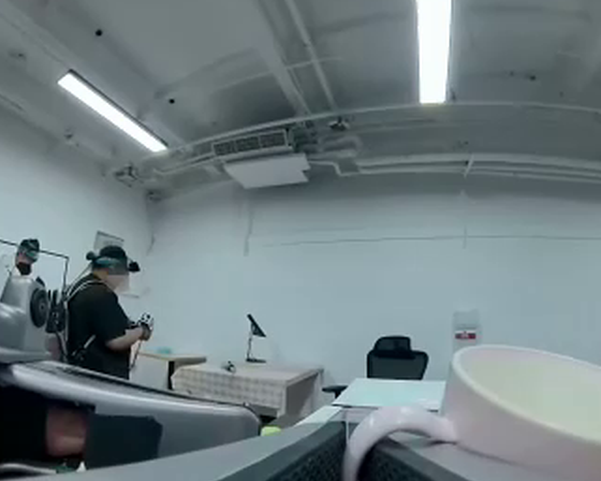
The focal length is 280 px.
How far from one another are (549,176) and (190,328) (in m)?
4.513

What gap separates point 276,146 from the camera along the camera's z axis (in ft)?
9.327

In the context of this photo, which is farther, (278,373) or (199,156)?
(199,156)

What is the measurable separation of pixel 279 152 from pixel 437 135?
1.674 metres

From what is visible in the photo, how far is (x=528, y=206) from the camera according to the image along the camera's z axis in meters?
2.460

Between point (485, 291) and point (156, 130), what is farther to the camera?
point (156, 130)

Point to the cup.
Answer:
[558, 422]

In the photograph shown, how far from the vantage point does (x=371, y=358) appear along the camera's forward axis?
6.647ft

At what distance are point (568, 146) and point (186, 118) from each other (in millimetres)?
4274

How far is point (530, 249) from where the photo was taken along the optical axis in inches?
91.17

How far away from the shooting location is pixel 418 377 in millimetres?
1720

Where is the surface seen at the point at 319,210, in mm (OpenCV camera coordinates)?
(214, -355, 3376)

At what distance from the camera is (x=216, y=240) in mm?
3820

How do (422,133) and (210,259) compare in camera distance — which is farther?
(210,259)

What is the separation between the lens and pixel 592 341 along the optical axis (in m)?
1.752

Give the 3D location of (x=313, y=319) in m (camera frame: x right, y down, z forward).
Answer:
(0.126, 0.840, 2.975)

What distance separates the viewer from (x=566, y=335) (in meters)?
1.892

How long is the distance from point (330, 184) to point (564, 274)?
9.195 feet
